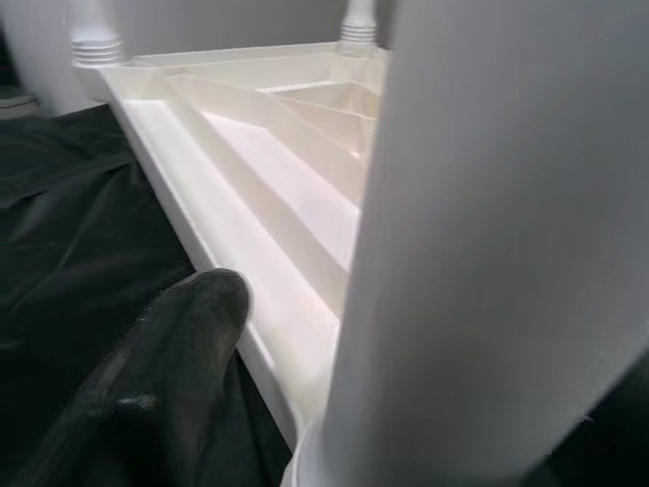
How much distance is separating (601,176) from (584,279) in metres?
0.015

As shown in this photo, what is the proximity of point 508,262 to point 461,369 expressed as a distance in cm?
2.1

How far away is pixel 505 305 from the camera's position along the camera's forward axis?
0.059 metres

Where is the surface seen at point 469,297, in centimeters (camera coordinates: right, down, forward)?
(2.1, 0.9, 6.1)

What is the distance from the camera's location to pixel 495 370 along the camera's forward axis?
0.064m

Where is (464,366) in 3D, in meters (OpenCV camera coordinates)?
(0.023, 0.021, 0.066)

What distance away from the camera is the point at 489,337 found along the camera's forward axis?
2.43 inches

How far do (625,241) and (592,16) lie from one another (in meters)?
0.027

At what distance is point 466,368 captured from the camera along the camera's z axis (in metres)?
0.066

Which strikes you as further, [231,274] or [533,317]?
[231,274]

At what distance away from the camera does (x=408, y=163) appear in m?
0.064

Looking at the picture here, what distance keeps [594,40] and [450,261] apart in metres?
0.031

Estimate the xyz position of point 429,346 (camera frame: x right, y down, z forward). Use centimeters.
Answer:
(1.7, 1.8, 6.7)

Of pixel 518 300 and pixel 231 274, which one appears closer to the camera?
pixel 518 300

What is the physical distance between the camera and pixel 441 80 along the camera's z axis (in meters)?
0.056

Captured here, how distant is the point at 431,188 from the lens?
0.060 meters

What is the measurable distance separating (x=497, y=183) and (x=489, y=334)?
0.023m

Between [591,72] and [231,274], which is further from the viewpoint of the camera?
[231,274]

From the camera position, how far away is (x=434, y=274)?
0.063 m

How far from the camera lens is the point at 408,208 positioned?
65mm
